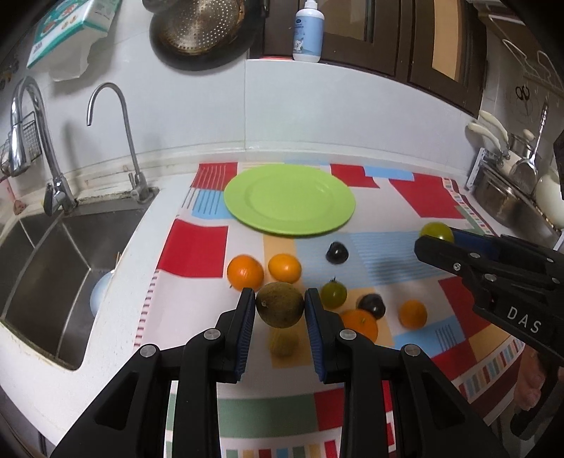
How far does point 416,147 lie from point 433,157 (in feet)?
0.256

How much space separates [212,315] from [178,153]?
0.381 meters

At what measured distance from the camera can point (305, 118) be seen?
0.403 meters

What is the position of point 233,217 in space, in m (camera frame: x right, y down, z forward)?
(-0.070, -0.033, 0.323)

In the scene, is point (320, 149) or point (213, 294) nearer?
point (213, 294)

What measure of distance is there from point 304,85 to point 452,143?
0.460m

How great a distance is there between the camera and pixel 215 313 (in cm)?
20.4

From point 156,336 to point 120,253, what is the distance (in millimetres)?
381

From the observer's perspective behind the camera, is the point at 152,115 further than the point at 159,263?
Yes

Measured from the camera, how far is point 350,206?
1.081 feet

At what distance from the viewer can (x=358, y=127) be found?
0.419 m

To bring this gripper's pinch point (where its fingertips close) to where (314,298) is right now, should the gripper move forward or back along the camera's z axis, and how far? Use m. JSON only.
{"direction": "back", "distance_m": 0.024}

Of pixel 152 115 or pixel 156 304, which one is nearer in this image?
pixel 156 304

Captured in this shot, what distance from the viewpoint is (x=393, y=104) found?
37.4cm

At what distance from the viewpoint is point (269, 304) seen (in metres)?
0.112

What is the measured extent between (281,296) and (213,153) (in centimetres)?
40.2

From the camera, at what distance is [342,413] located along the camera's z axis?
134 millimetres

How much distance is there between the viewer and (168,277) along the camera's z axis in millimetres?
221

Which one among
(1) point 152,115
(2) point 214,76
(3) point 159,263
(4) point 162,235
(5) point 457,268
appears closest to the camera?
(5) point 457,268

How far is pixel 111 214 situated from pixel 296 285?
0.412 meters

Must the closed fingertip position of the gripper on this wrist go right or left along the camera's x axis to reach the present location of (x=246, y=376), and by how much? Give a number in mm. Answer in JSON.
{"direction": "left", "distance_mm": 29}

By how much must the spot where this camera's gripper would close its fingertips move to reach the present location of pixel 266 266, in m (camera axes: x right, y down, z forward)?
(-0.015, -0.002, 0.125)

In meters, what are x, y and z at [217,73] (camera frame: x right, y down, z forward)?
(-0.121, -0.321, 0.318)

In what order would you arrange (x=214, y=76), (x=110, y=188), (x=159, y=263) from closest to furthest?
(x=159, y=263) → (x=214, y=76) → (x=110, y=188)

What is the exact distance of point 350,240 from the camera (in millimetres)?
296

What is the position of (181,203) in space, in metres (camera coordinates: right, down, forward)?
(-0.158, -0.058, 0.322)

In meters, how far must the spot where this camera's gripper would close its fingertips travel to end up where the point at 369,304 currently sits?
0.113
